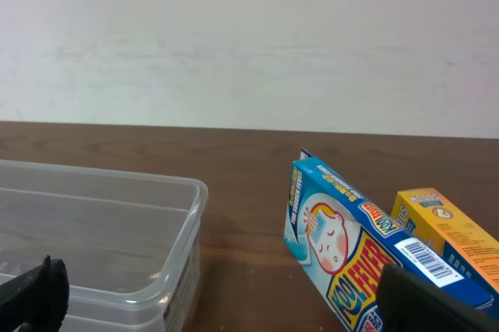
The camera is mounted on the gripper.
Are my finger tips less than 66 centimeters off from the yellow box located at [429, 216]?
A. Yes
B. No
A

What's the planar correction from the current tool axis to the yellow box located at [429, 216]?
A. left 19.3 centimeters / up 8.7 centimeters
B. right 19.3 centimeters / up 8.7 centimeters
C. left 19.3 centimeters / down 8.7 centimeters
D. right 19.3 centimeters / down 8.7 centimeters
D

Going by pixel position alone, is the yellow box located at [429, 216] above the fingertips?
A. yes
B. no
A

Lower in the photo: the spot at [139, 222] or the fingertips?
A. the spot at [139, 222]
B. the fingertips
B

